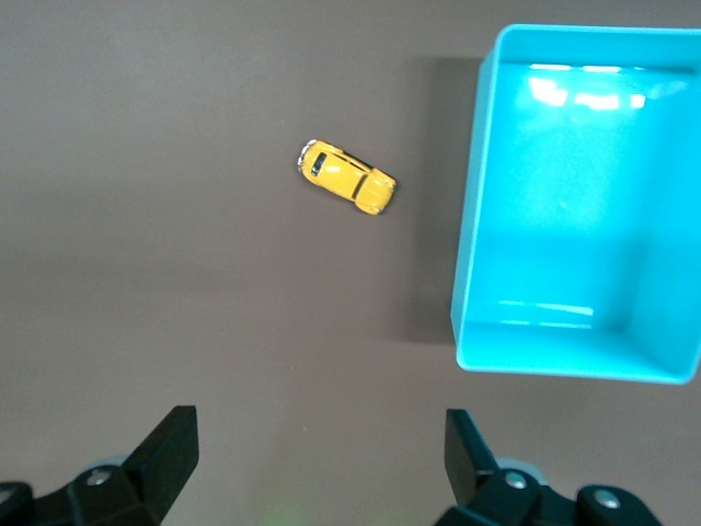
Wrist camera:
Input: Based on the wrist camera, what up or down move of the end effector aligns it with the turquoise bin seen at (577,273)? Roughly is fine.
Output: up: 10 mm
Input: For alignment with the turquoise bin seen at (577,273), is a left correction of the hand required? (yes/no)
Output: no
Input: What distance is the yellow beetle car seen at (334,170) from the robot's fingertips? Roughly is fine.
Output: 329 mm
Input: Robot self-check: advance 600 mm in gripper direction; still short of the turquoise bin seen at (577,273)? (yes/no)
Output: no
